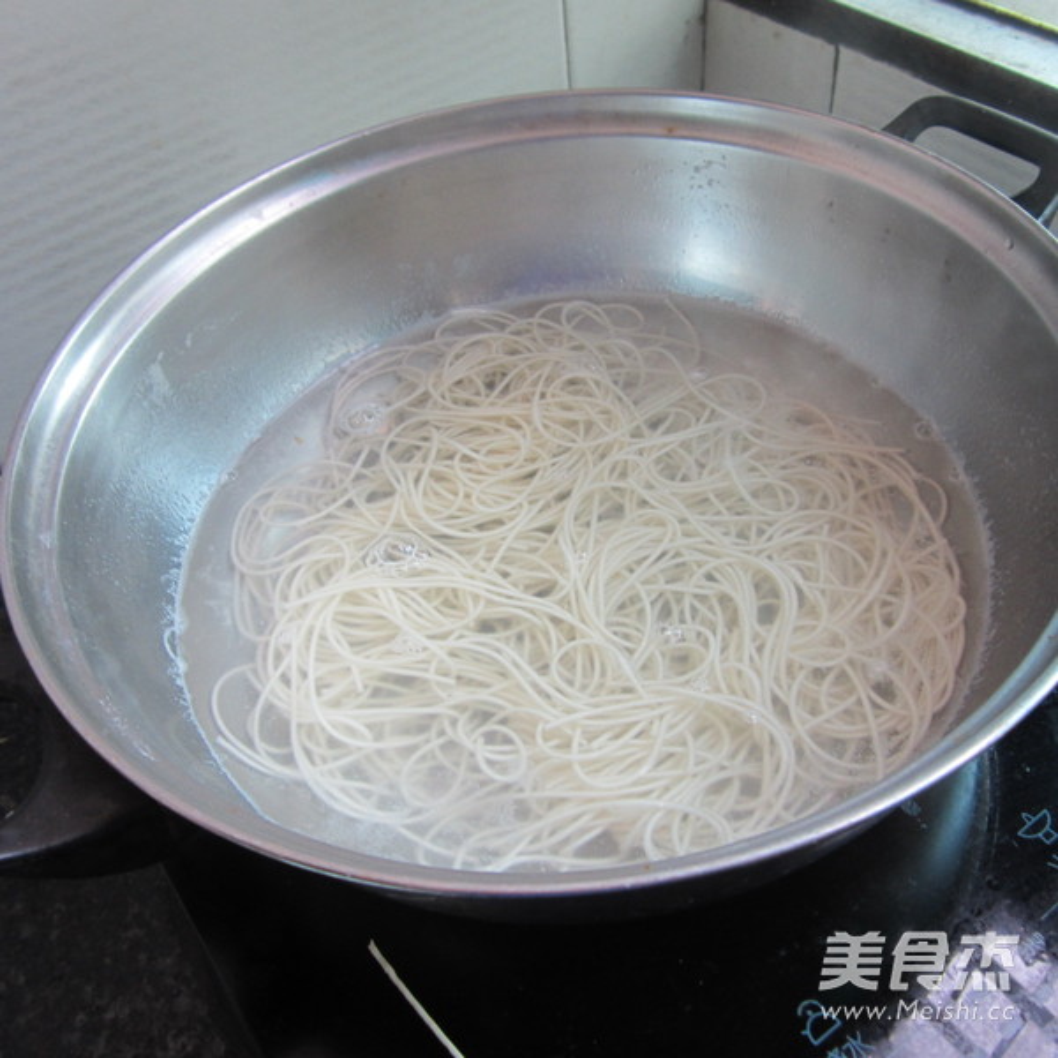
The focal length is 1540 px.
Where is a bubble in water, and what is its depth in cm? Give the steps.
Pixel: (397, 554)
Edges: (364, 556), (429, 552)
Size in pixels = sqrt((429 - 364)^2 + (556 - 552)^2) = 65 px
Real size ≈ 2.0 cm
Distance = focal length * real size / size in pixels = 1540 * 2.0 / 65 = 47.4 cm
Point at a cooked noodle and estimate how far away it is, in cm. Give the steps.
Pixel: (584, 598)
Edges: (240, 598), (960, 598)
Size in pixels = 960 - 240 = 720 px
Real size ≈ 21.0 cm
Distance = focal length * real size / size in pixels = 1540 * 21.0 / 720 = 44.9 cm
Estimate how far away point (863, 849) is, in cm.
38.7
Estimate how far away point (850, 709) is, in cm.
42.2
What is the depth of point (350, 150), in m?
0.47
